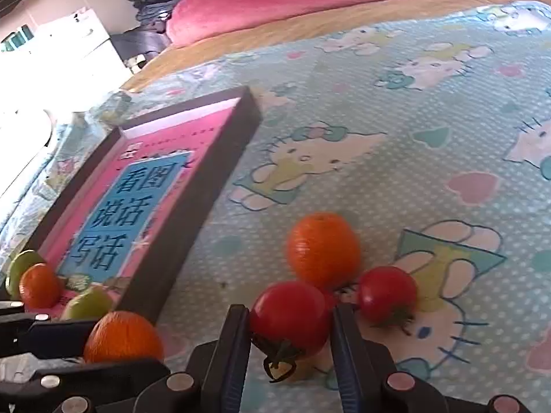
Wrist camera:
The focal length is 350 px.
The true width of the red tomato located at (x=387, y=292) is 30 mm.
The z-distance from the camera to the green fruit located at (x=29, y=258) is 284 mm.
